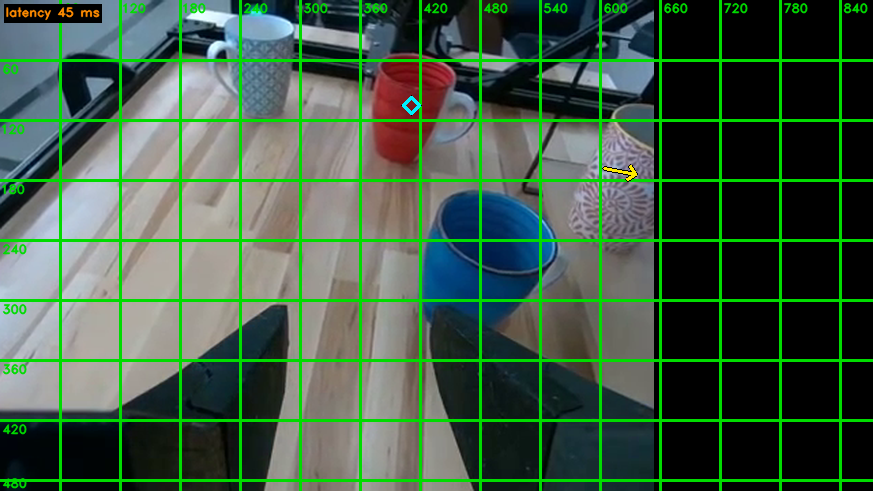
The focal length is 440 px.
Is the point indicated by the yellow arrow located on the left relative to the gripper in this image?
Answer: No.
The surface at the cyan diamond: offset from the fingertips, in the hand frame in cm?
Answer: Right: 8.0 cm; up: 3.9 cm; forward: 39.8 cm.
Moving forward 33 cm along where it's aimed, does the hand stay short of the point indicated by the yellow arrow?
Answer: No.
